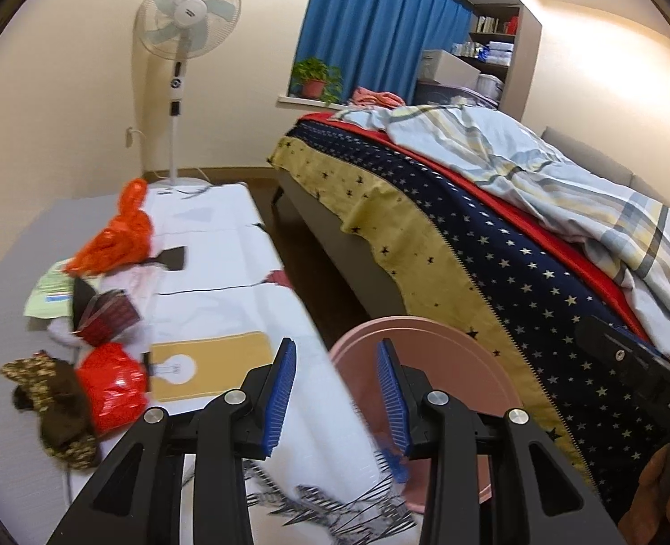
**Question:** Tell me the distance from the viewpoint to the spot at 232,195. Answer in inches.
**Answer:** 19.2 in

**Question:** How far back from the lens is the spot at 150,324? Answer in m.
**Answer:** 0.216 m

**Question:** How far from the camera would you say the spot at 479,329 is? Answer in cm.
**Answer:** 33.4 cm

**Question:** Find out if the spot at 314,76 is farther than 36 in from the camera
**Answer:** yep

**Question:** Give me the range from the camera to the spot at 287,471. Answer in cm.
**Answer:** 14.7 cm

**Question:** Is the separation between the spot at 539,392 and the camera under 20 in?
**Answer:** yep

